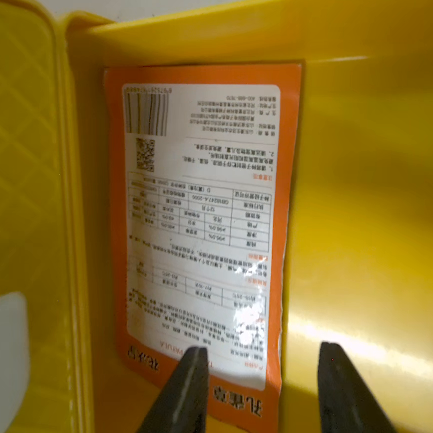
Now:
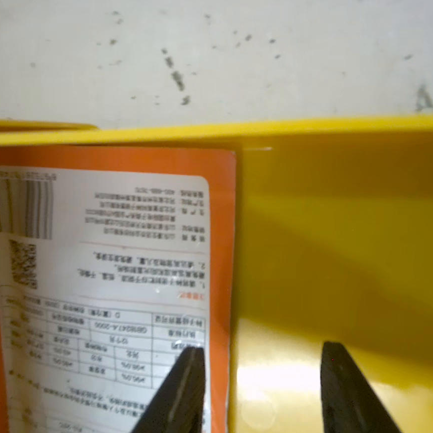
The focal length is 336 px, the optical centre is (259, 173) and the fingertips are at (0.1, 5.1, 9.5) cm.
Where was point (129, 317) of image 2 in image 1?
[216, 192]
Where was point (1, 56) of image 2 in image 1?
[132, 12]
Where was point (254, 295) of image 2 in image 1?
[311, 174]
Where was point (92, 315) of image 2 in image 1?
[191, 190]
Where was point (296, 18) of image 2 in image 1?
out of view
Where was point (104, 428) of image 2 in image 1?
[193, 275]
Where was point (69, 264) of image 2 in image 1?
[177, 153]
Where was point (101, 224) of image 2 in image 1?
[201, 124]
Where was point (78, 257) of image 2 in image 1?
[184, 148]
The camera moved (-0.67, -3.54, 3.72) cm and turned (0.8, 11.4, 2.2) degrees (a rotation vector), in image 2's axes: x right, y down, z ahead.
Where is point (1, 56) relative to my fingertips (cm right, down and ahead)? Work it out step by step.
Same point in image 1: (132, 12)
Lens distortion: small, but non-square pixels can throw off triangulation
Estimated depth ≈ 13.8 cm
Right of the camera ≈ -10.7 cm
Down from the camera ≈ -4.5 cm
Offset = (right, down, depth) − fingertips = (-10.7, -4.5, 13.8) − (0.1, 5.1, 9.5) = (-10.8, -9.6, 4.3) cm
Is that point where the fingertips would close? no
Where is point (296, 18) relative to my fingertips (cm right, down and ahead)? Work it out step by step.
Same point in image 1: out of view, so can't triangulate
Estimated depth ≈ 10.2 cm
Right of the camera ≈ 1.1 cm
Down from the camera ≈ -4.4 cm
Offset = (right, down, depth) − fingertips = (1.1, -4.4, 10.2) − (0.1, 5.1, 9.5) = (1.0, -9.5, 0.7) cm
Is that point where the fingertips would close? no
